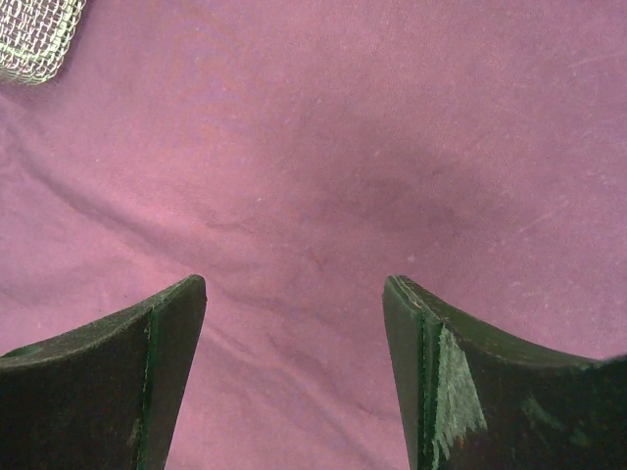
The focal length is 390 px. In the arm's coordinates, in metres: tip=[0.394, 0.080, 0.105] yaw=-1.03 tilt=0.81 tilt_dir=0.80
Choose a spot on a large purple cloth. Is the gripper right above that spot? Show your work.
Large purple cloth: pixel (292, 152)
Spot straight below the gripper: (333, 252)
Gap right in the image ≈ -0.025 m
Gap up in the image ≈ 0.060 m
Image right, in the arm's axes = (cos(yaw), sin(yaw)) = (cos(-1.03), sin(-1.03)) = (0.515, -0.857)
Image up, in the arm's axes = (-sin(yaw), cos(yaw)) = (0.857, 0.515)
Move = gap right × image right + gap up × image up = -0.025 × (0.515, -0.857) + 0.060 × (0.857, 0.515) = (0.039, 0.052) m
New position = tip + move = (0.394, 0.080) + (0.039, 0.052) = (0.433, 0.132) m
Distance to move = √(0.039² + 0.052²) = 0.065 m
Lined up (within 0.02 m)? 0.065 ≥ 0.02, so no
